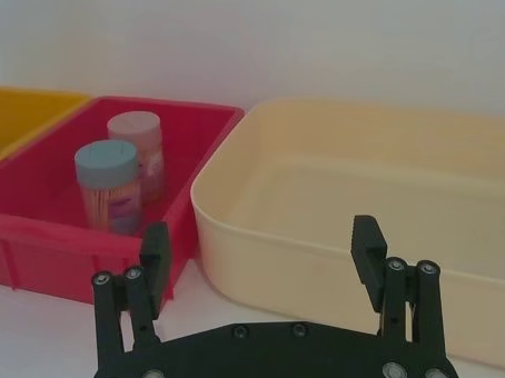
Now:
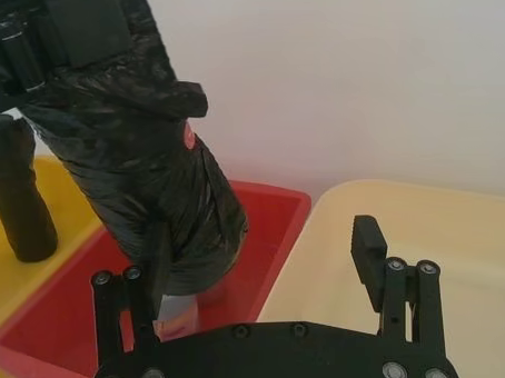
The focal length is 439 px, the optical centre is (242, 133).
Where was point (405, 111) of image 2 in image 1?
[326, 34]
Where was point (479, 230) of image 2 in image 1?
[387, 134]
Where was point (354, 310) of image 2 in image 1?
[282, 201]
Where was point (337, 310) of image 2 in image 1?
[267, 201]
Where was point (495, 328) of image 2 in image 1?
[398, 207]
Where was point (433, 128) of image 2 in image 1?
[349, 48]
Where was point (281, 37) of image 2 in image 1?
out of view
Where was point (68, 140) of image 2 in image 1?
moved
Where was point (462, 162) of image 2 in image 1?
[373, 79]
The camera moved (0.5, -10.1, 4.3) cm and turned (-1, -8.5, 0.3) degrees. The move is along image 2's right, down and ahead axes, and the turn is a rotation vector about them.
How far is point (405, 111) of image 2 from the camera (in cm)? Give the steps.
In image 1: (326, 34)
Lens distortion: small
With the camera's turn undone = (326, 34) rotated by (1, 8.5, -0.3) degrees = (396, 21)
Disparity in y = 21 − 111 = -90 px
Pixels from centre = 21 − 133 = -112 px
Depth = (focal length × move down − pixels from centre × move ahead) ÷ disparity = (439 × (-10.1) − (-112) × 4.3) ÷ (-90) = (-4433.9 − (-481.6)) ÷ (-90) = -3952.3 ÷ (-90) = 43.9 cm
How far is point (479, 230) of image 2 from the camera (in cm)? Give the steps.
In image 1: (387, 134)
Lens distortion: small
With the camera's turn undone = (387, 134) rotated by (1, 8.5, -0.3) degrees = (464, 125)
Disparity in y = 125 − 230 = -105 px
Pixels from centre = 125 − 133 = -8 px
Depth = (focal length × move down − pixels from centre × move ahead) ÷ disparity = (439 × (-10.1) − (-8) × 4.3) ÷ (-105) = (-4433.9 − (-34.4)) ÷ (-105) = -4399.5 ÷ (-105) = 41.9 cm
